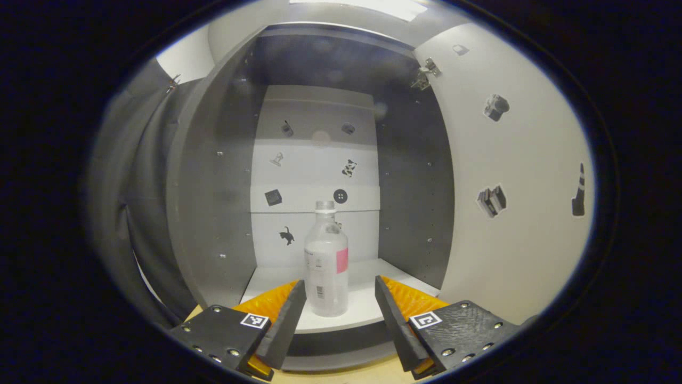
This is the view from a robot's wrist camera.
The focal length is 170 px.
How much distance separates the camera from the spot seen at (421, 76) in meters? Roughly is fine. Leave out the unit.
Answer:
0.26
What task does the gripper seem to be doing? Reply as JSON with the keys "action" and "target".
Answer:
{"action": "grasping or placing", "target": "bottle"}
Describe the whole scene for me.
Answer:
A two-fingered gripper with black and orange parts reaches toward an open, dark-sided cabinet with something standing inside it. Small black-and-white pictures are scattered over the cabinet's pale back and the white wall to the right. Dark fabric hangs on the left, and the wide lens leaves black around the edges.
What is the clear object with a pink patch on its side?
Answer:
A plastic bottle
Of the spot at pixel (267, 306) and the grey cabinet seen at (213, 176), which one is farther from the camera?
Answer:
grey cabinet seen at (213, 176)
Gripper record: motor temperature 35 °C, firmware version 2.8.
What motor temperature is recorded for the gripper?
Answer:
35 °C
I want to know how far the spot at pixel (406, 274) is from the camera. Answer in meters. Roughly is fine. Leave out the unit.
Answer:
0.34
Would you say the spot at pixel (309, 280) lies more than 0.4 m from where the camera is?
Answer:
nope
